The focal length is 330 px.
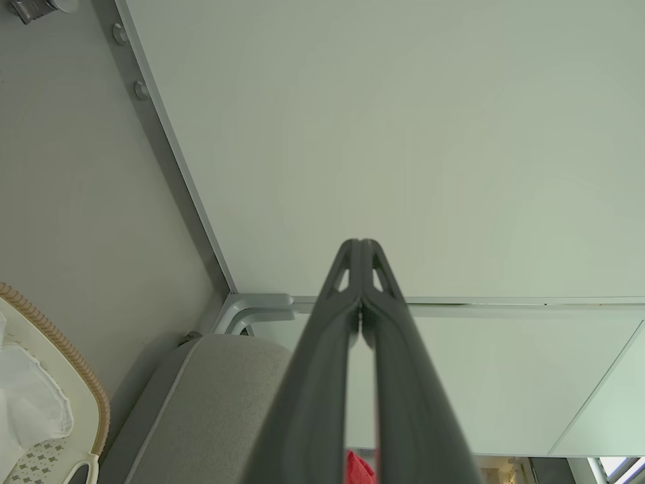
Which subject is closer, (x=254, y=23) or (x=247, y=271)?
(x=254, y=23)

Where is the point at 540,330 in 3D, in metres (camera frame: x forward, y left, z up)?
(0.883, -0.622, -0.253)

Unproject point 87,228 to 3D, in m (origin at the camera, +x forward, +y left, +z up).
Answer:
(0.594, 0.410, 0.023)

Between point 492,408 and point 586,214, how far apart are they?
33.60 inches

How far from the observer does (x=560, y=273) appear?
765 millimetres

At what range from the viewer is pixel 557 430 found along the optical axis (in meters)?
1.22

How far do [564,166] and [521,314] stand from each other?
44.1 cm

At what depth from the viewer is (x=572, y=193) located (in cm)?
62.9

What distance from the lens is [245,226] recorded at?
2.702 ft

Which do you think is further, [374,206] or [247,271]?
[247,271]

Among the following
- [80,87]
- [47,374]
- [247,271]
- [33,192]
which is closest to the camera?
[47,374]

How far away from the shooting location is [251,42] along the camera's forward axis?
1.847ft

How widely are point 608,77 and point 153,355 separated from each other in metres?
1.04

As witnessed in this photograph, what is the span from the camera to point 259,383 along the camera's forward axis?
2.098 feet

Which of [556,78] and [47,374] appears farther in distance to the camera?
[556,78]

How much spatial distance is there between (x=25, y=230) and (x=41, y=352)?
0.20 meters

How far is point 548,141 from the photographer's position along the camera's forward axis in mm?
576

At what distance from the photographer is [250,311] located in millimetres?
1002

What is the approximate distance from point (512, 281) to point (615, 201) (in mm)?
294

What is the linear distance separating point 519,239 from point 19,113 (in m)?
0.95

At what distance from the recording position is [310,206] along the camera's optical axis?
758mm

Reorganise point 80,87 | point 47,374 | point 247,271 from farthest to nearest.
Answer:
point 247,271 → point 80,87 → point 47,374

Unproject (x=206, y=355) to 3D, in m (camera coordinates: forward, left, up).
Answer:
(0.695, 0.235, -0.231)
